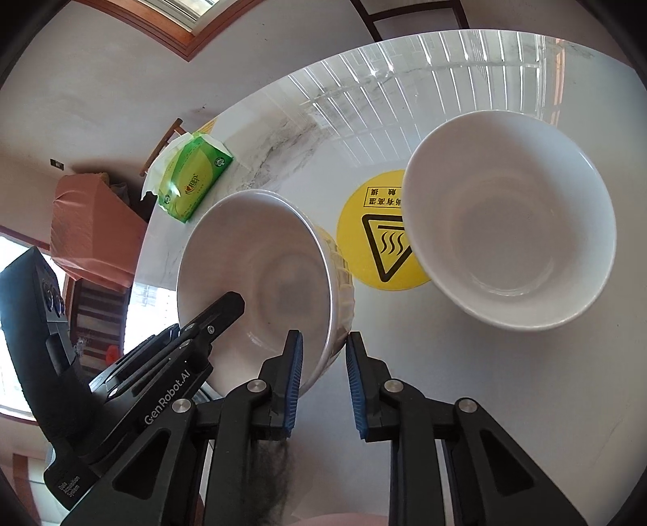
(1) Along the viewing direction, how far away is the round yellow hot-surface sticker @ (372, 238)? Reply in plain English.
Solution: The estimated depth of the round yellow hot-surface sticker @ (372, 238) from the camera is 18.2 cm.
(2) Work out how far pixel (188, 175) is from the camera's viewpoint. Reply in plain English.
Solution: Looking through the camera, pixel (188, 175) is about 30.4 cm away.
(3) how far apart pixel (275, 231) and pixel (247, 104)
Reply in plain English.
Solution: As the crow flies, pixel (275, 231) to pixel (247, 104) is 38.9 cm.
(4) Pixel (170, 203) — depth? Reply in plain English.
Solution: Pixel (170, 203) has a depth from the camera of 32.1 cm.
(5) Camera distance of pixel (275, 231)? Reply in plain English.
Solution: Measured from the camera, pixel (275, 231) is 14.9 cm away.
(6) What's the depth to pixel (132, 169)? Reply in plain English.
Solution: The camera sees pixel (132, 169) at a depth of 140.7 cm.
